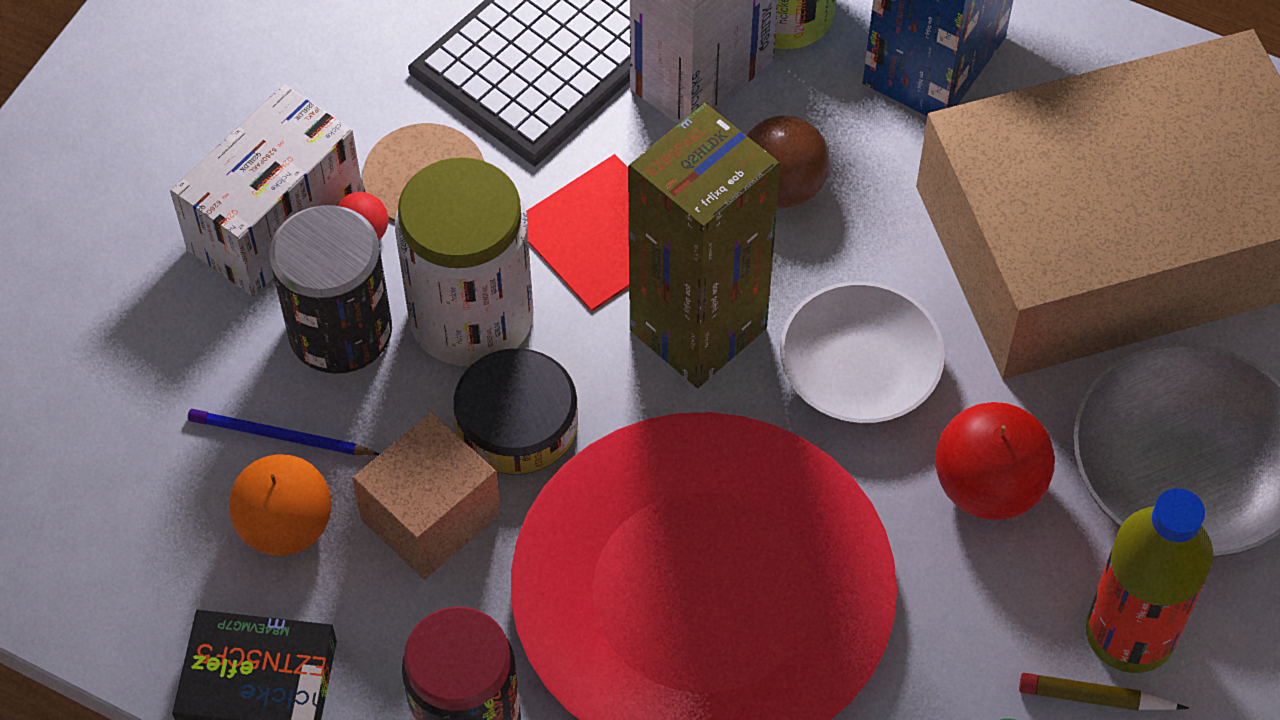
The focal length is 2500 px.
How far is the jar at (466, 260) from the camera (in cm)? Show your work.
True span ≈ 8.7 cm
Endpoints: (400, 266), (529, 256)
Span in the image = √((529 − 400)² + (266 − 256)²) = 129 px
Depth = focal length × true span / span in the image = 2500 × 8.7 / 129 = 168.6 cm
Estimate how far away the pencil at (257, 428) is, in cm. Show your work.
True span ≈ 13.7 cm
Endpoints: (188, 414), (379, 453)
Span in the image = √((379 − 188)² + (453 − 414)²) = 195 px
Depth = focal length × true span / span in the image = 2500 × 13.7 / 195 = 175.6 cm
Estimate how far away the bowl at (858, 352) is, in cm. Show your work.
True span ≈ 11.4 cm
Endpoints: (780, 352), (944, 352)
Span in the image = 944 − 780 = 164 px
Depth = focal length × true span / span in the image = 2500 × 11.4 / 164 = 173.8 cm
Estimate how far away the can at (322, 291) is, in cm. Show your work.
True span ≈ 7.2 cm
Endpoints: (280, 301), (384, 277)
Span in the image = √((384 − 280)² + (301 − 277)²) = 107 px
Depth = focal length × true span / span in the image = 2500 × 7.2 / 107 = 168.2 cm
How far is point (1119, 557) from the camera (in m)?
1.552
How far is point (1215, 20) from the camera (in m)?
2.876
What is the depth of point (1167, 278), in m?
1.706
